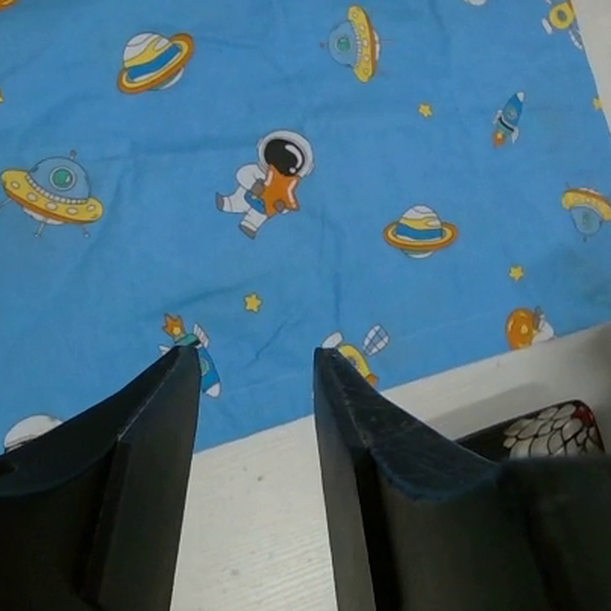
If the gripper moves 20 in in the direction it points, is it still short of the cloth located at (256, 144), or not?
Nope
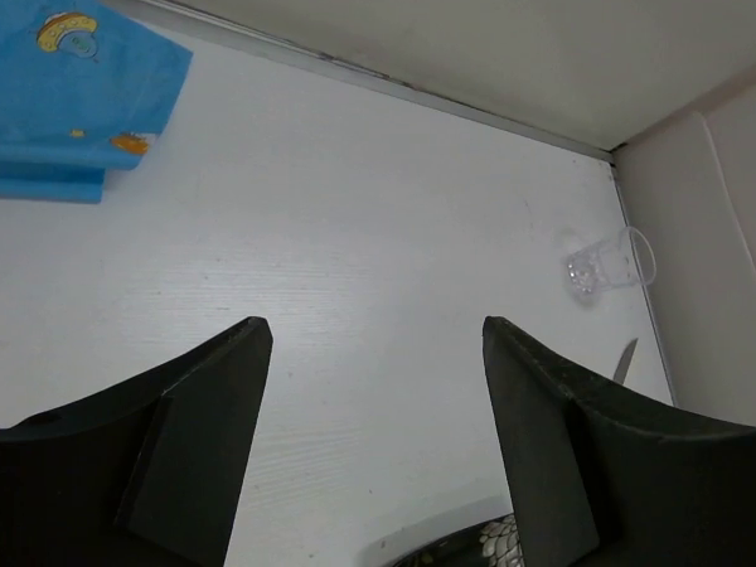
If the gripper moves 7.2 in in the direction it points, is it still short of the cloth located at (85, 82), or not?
Yep
